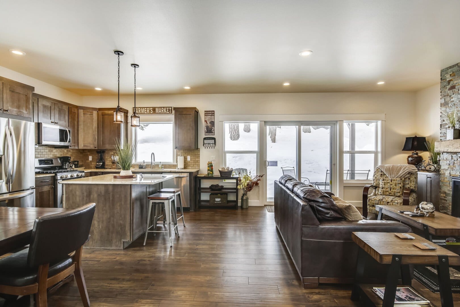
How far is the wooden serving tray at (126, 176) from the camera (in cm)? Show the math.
Endpoints: (113, 176), (136, 176)
True size ≈ 33.5 cm
Size in pixels = 136 - 113 = 23 px
Focal length ≈ 220 px
Depth = focal length * true size / size in pixels = 220 * 33.5 / 23 = 320.4 cm
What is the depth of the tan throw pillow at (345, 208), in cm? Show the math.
Endpoints: (331, 196), (362, 219)
True size ≈ 39.0 cm
Size in pixels = sqrt((362 - 331)^2 + (219 - 196)^2) = 39 px
Depth = focal length * true size / size in pixels = 220 * 39.0 / 39 = 220.0 cm
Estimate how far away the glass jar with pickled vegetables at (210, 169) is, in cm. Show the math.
Endpoints: (210, 161), (210, 176)
True size ≈ 36.5 cm
Size in pixels = 176 - 161 = 15 px
Depth = focal length * true size / size in pixels = 220 * 36.5 / 15 = 535.3 cm
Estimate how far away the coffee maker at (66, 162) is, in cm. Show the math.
Endpoints: (63, 156), (68, 168)
True size ≈ 30.7 cm
Size in pixels = sqrt((68 - 63)^2 + (168 - 156)^2) = 13 px
Depth = focal length * true size / size in pixels = 220 * 30.7 / 13 = 519.5 cm
